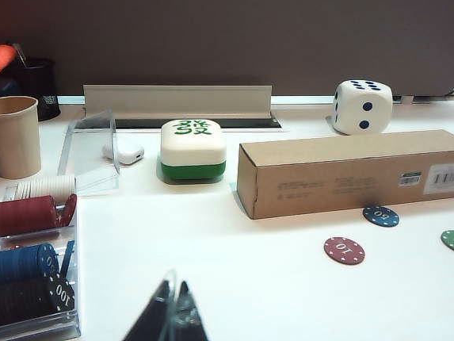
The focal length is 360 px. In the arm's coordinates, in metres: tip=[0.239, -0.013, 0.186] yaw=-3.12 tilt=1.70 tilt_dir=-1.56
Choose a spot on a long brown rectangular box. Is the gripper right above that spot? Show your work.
Long brown rectangular box: pixel (348, 173)
Going straight down, the gripper lands: below the image
Gap right in the image ~ 0.164 m
Gap up in the image ~ 0.296 m
Image right, in the arm's axes = (cos(yaw), sin(yaw)) = (cos(-3.12), sin(-3.12)) = (-1.000, -0.022)
Image up, in the arm's axes = (-sin(yaw), cos(yaw)) = (0.022, -1.000)
Move = gap right * image right + gap up * image up = 0.164 * (-1.000, -0.022) + 0.296 * (0.022, -1.000) = (-0.157, -0.300) m
New position = tip + move = (0.239, -0.013) + (-0.157, -0.300) = (0.082, -0.313) m
Length of the move = sqrt((-0.157)**2 + (-0.300)**2) = 0.339 m
Lined up (within 0.02 m)? 0.339 >= 0.02, so no
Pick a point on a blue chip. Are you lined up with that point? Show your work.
Blue chip: pixel (381, 216)
Going straight down, the gripper lands: below the image
Gap right in the image ~ 0.203 m
Gap up in the image ~ 0.283 m
Image right, in the arm's axes = (cos(yaw), sin(yaw)) = (cos(-3.12), sin(-3.12)) = (-1.000, -0.022)
Image up, in the arm's axes = (-sin(yaw), cos(yaw)) = (0.022, -1.000)
Move = gap right * image right + gap up * image up = 0.203 * (-1.000, -0.022) + 0.283 * (0.022, -1.000) = (-0.197, -0.287) m
New position = tip + move = (0.239, -0.013) + (-0.197, -0.287) = (0.042, -0.300) m
Length of the move = sqrt((-0.197)**2 + (-0.287)**2) = 0.348 m
Lined up (within 0.02 m)? 0.348 >= 0.02, so no
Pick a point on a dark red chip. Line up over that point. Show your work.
Dark red chip: pixel (344, 250)
Going straight down, the gripper lands: below the image
Gap right in the image ~ 0.141 m
Gap up in the image ~ 0.224 m
Image right, in the arm's axes = (cos(yaw), sin(yaw)) = (cos(-3.12), sin(-3.12)) = (-1.000, -0.022)
Image up, in the arm's axes = (-sin(yaw), cos(yaw)) = (0.022, -1.000)
Move = gap right * image right + gap up * image up = 0.141 * (-1.000, -0.022) + 0.224 * (0.022, -1.000) = (-0.136, -0.227) m
New position = tip + move = (0.239, -0.013) + (-0.136, -0.227) = (0.103, -0.240) m
Length of the move = sqrt((-0.136)**2 + (-0.227)**2) = 0.265 m
Lined up to begin with (within 0.02 m)? 0.265 >= 0.02, so no
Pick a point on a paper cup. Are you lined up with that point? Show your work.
Paper cup: pixel (10, 136)
Going straight down, the gripper lands: below the image
Gap right in the image ~ -0.238 m
Gap up in the image ~ 0.351 m
Image right, in the arm's axes = (cos(yaw), sin(yaw)) = (cos(-3.12), sin(-3.12)) = (-1.000, -0.022)
Image up, in the arm's axes = (-sin(yaw), cos(yaw)) = (0.022, -1.000)
Move = gap right * image right + gap up * image up = -0.238 * (-1.000, -0.022) + 0.351 * (0.022, -1.000) = (0.246, -0.346) m
New position = tip + move = (0.239, -0.013) + (0.246, -0.346) = (0.485, -0.359) m
Length of the move = sqrt(0.246**2 + (-0.346)**2) = 0.425 m
Lined up (within 0.02 m)? 0.425 >= 0.02, so no
